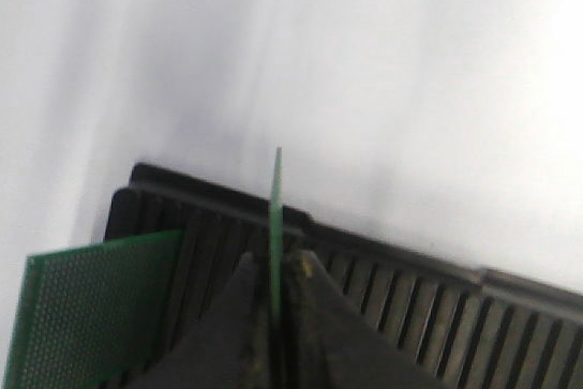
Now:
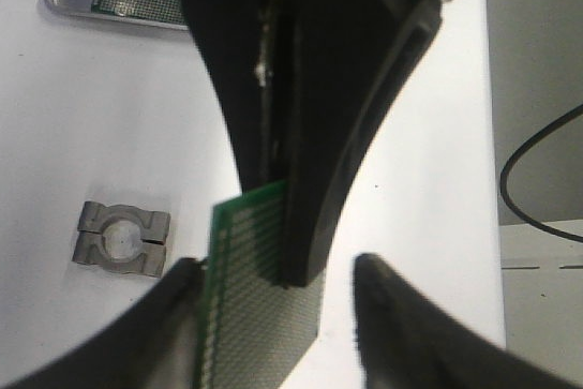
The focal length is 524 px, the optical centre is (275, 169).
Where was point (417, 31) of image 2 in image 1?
moved
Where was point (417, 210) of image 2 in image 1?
out of view
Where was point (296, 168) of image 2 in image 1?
moved
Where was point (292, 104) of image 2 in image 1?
moved
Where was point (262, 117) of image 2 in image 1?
moved
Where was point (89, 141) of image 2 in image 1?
out of view
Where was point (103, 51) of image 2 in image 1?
out of view
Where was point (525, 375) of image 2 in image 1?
on the gripper
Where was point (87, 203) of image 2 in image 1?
out of view
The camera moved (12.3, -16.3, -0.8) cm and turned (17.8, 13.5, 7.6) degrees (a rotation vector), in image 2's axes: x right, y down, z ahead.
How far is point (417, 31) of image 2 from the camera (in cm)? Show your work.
Same point in image 1: it moved, so can't triangulate
Estimated depth ≈ 10.9 cm
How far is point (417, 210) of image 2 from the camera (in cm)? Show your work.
Same point in image 1: out of view, so can't triangulate
Estimated depth ≈ 34.8 cm
